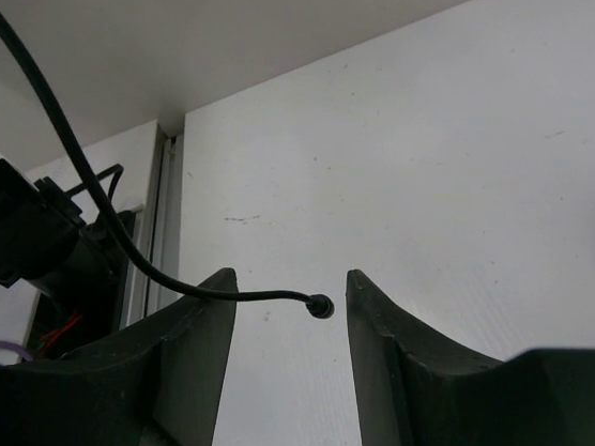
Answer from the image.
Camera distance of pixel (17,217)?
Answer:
321 mm
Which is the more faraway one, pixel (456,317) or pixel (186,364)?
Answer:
pixel (456,317)
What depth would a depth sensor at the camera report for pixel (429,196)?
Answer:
368 mm
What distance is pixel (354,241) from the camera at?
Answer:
364 mm
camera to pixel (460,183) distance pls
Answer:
366 mm
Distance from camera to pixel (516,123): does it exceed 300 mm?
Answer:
yes
